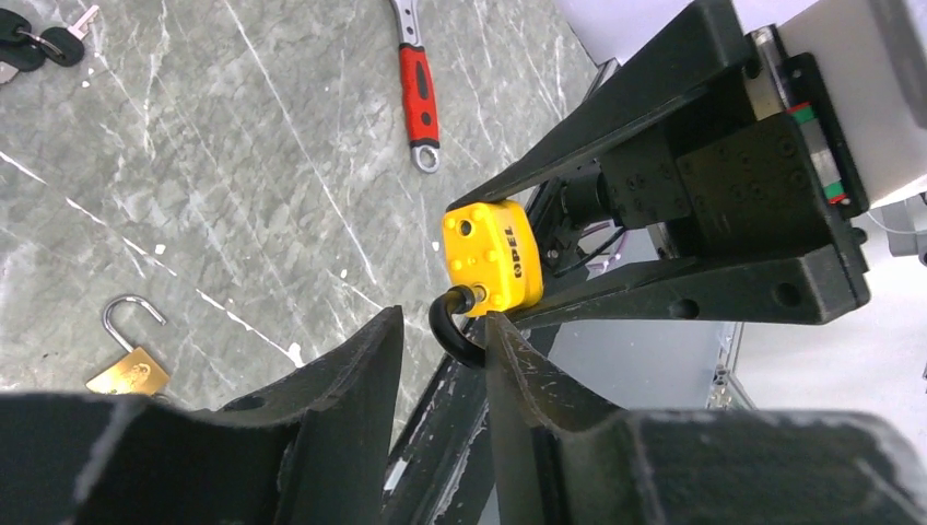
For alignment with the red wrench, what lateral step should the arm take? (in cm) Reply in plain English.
About 4.0 cm left.
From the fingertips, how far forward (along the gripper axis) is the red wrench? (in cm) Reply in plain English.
About 35.0 cm along the axis.
